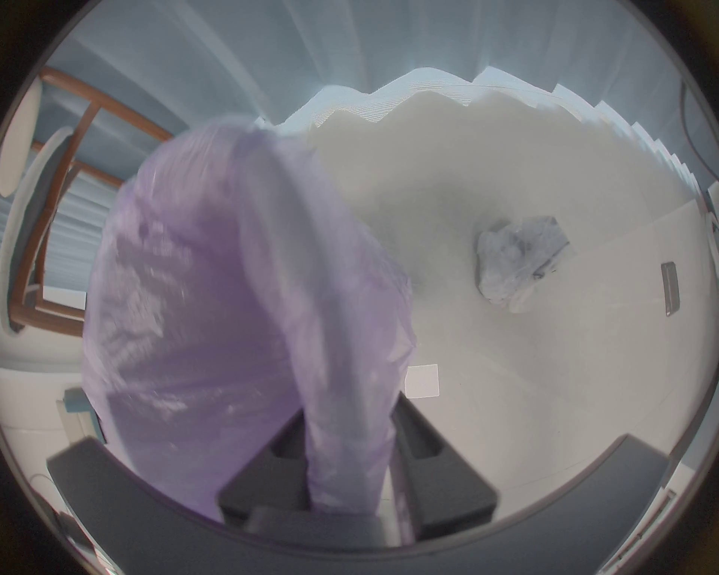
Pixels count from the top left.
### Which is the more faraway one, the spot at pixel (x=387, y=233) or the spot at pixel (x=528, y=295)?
the spot at pixel (x=387, y=233)

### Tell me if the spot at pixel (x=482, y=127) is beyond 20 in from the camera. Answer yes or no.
no

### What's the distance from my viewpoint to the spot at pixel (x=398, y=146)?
11.7 in

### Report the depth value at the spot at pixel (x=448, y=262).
9.9 in

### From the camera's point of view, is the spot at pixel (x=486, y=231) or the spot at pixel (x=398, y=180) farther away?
the spot at pixel (x=398, y=180)

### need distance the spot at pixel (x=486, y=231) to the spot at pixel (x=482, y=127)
9.1 in

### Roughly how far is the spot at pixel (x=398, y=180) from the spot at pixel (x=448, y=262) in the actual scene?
6.2 in

